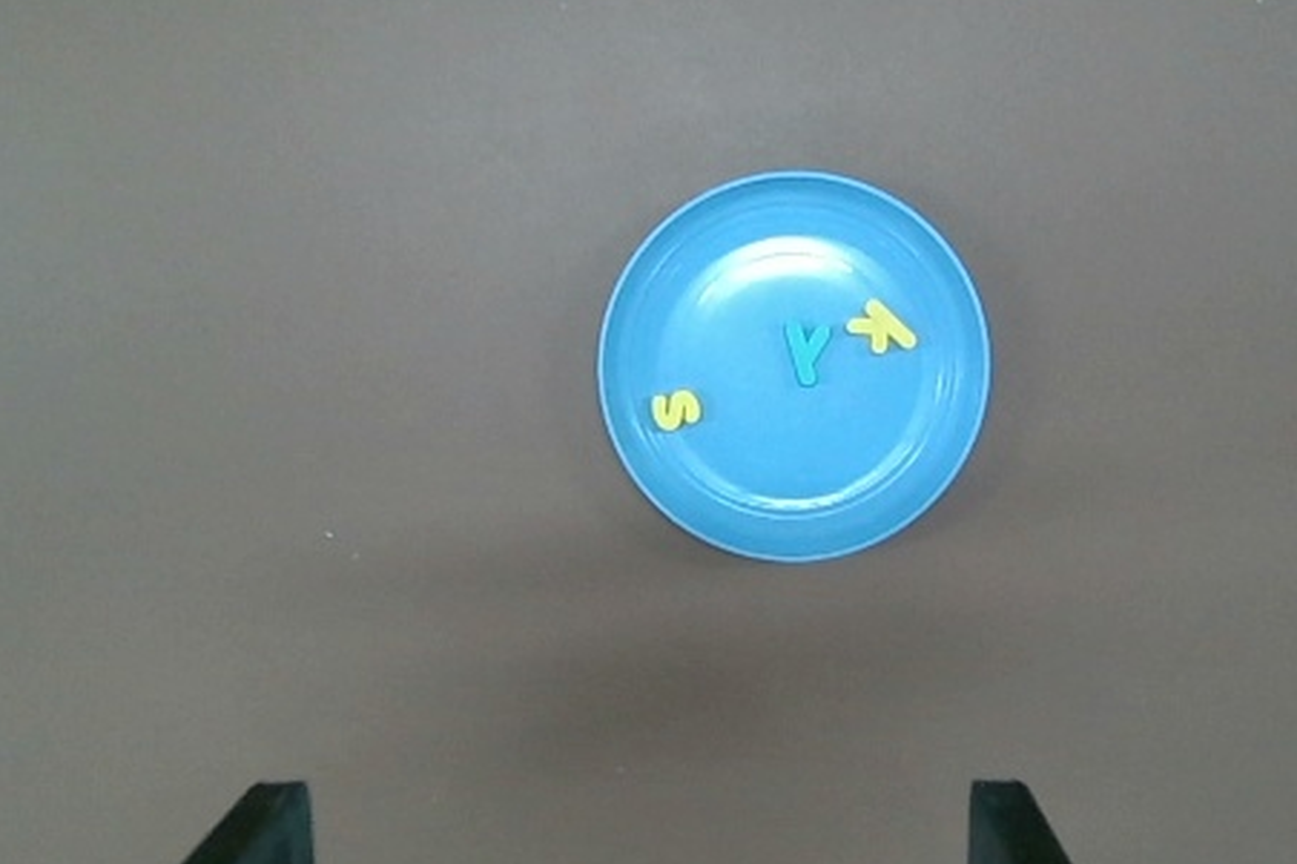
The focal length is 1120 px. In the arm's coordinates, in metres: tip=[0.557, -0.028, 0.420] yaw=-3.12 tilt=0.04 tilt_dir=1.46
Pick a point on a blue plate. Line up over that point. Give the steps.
Blue plate: pixel (793, 351)
Spot straight below the gripper: (699, 407)
Error right in the picture ≈ 0.049 m
Error up in the picture ≈ 0.028 m
Picture right, in the arm's axes = (cos(yaw), sin(yaw)) = (cos(-3.12), sin(-3.12)) = (-1.000, -0.022)
Picture up, in the arm's axes = (-sin(yaw), cos(yaw)) = (0.022, -1.000)
Move = error right × picture right + error up × picture up = 0.049 × (-1.000, -0.022) + 0.028 × (0.022, -1.000) = (-0.048, -0.029) m
Goal = tip + move = (0.557, -0.028) + (-0.048, -0.029) = (0.509, -0.057) m
Distance to move = √((-0.048)² + (-0.029)²) = 0.056 m
Lined up before moving (within 0.02 m)? 0.056 ≥ 0.02, so no
